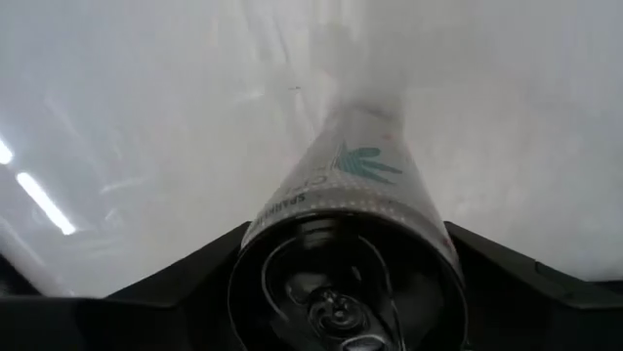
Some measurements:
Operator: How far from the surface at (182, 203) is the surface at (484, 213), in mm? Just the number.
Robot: 245
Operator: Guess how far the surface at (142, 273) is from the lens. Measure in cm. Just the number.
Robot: 34
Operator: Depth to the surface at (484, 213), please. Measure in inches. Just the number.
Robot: 9
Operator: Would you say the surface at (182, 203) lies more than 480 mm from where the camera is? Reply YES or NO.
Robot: NO
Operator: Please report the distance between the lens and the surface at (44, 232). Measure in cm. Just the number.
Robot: 33
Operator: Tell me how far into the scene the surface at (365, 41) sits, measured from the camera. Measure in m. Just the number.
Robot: 0.19
